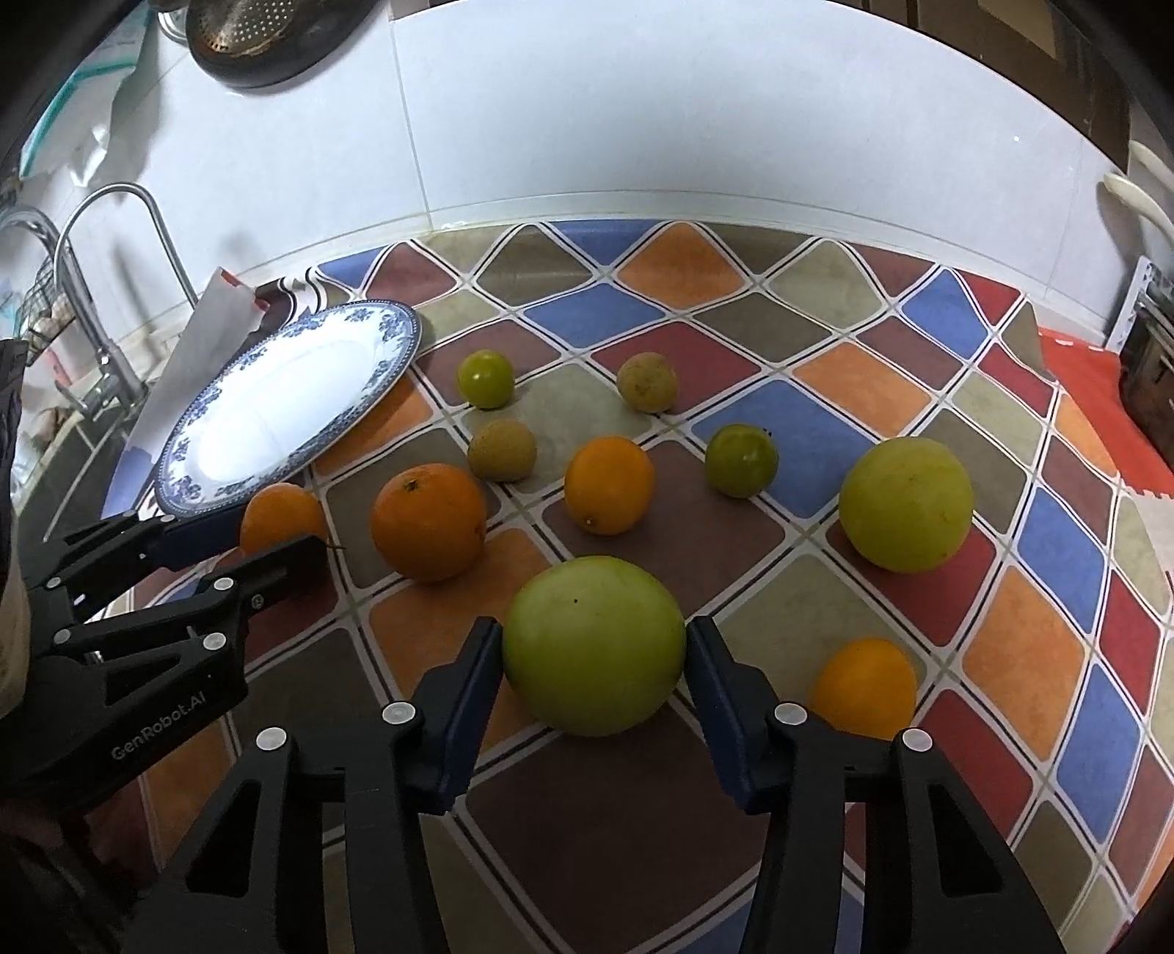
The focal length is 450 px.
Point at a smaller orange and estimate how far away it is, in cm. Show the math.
Pixel: (609, 478)
Edges: (609, 436), (609, 535)
Span in pixels = 535 − 436 = 99 px
Physical span ≈ 3.4 cm
Depth = focal length × physical span ÷ span in pixels = 450 × 3.4 ÷ 99 = 15.5 cm
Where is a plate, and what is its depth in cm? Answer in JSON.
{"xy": [299, 389], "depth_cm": 24.7}
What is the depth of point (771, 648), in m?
0.132
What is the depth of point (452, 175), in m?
0.270
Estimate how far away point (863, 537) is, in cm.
13.4
